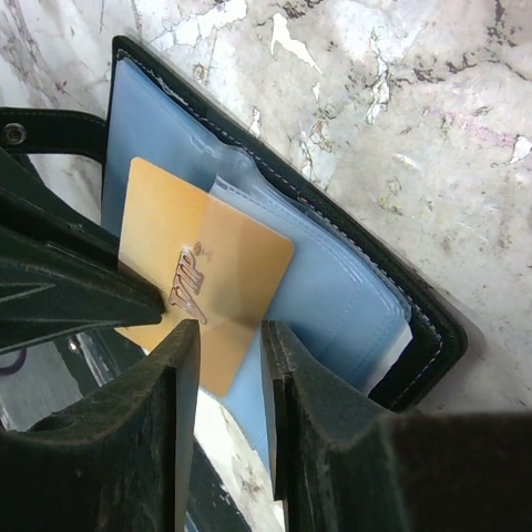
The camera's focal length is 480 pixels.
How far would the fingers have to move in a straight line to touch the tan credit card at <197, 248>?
2.7 cm.

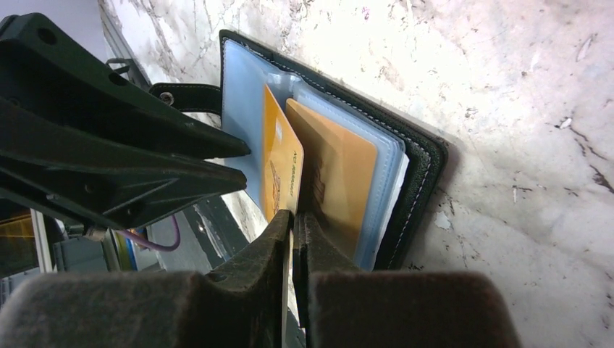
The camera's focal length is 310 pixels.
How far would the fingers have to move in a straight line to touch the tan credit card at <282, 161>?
2.6 cm.

